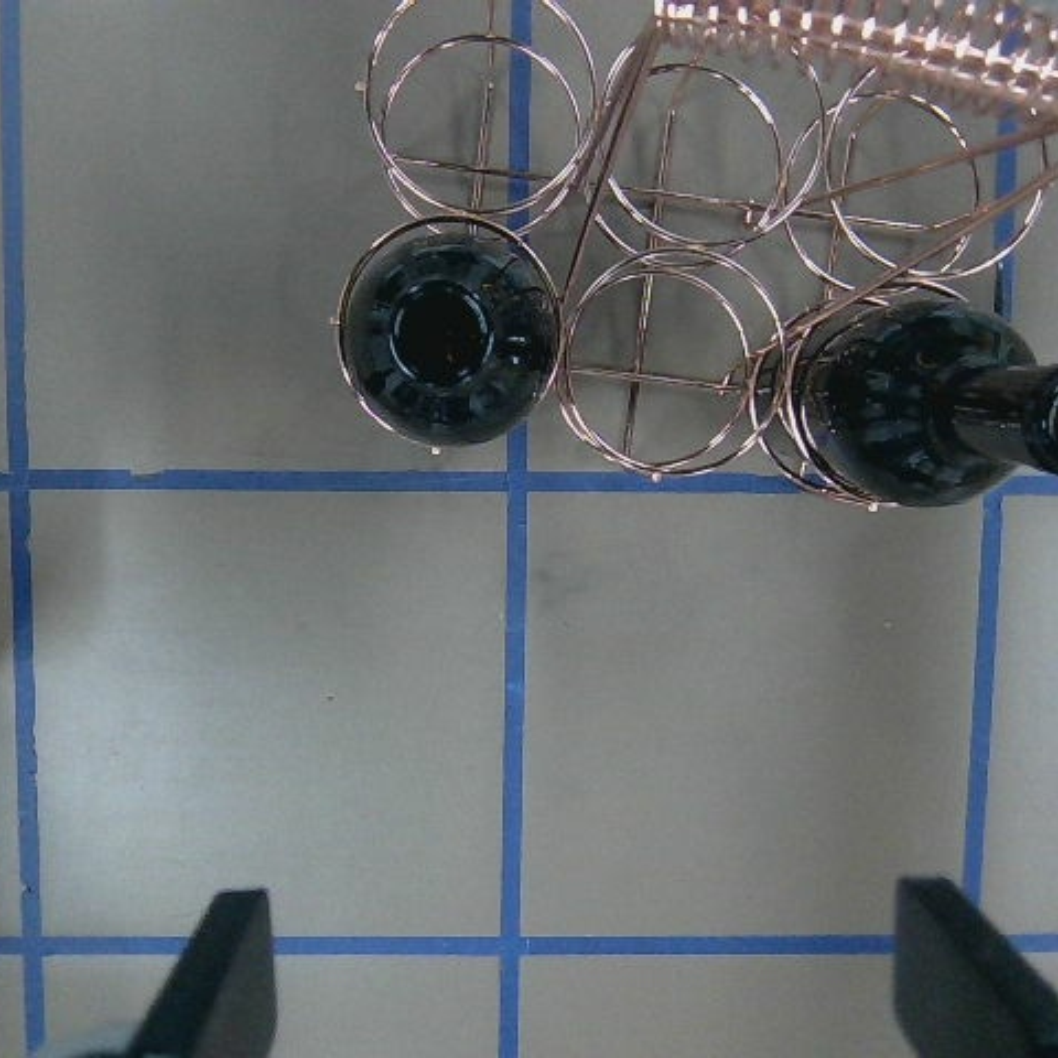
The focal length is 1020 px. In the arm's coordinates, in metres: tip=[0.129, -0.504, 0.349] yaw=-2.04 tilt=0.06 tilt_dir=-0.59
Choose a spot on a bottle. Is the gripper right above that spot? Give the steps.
Bottle: pixel (920, 397)
Going straight down, the gripper lands at: (523, 622)
Offset right in the picture ≈ 0.125 m
Offset up in the picture ≈ 0.092 m
Picture right, in the arm's axes = (cos(yaw), sin(yaw)) = (cos(-2.04), sin(-2.04)) = (-0.452, -0.892)
Picture up, in the arm's axes = (-sin(yaw), cos(yaw)) = (0.892, -0.452)
Move = offset right × picture right + offset up × picture up = 0.125 × (-0.452, -0.892) + 0.092 × (0.892, -0.452) = (0.026, -0.153) m
Target = tip + move = (0.129, -0.504) + (0.026, -0.153) = (0.155, -0.657) m
Distance to move = √(0.026² + (-0.153)²) = 0.155 m
Lined up (within 0.02 m)? 0.155 ≥ 0.02, so no
